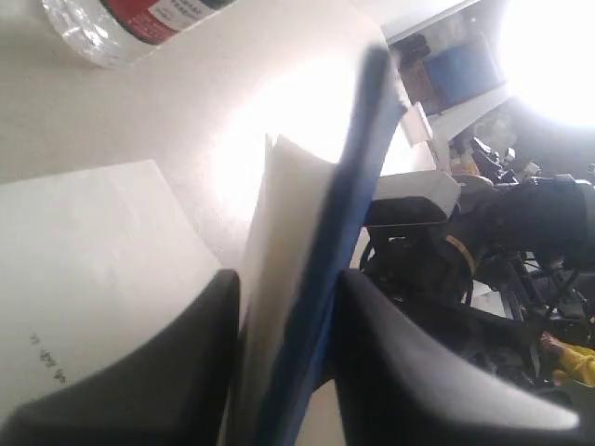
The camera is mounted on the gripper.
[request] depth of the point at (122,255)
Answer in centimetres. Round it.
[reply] 24 cm
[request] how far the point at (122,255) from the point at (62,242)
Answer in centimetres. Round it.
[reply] 3 cm
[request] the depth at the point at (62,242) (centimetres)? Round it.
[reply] 21 cm
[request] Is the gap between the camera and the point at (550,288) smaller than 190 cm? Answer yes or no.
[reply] Yes
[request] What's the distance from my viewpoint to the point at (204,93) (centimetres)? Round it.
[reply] 37 cm
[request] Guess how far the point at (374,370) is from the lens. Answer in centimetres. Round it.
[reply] 7 cm
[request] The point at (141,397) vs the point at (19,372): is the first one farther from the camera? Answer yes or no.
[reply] No
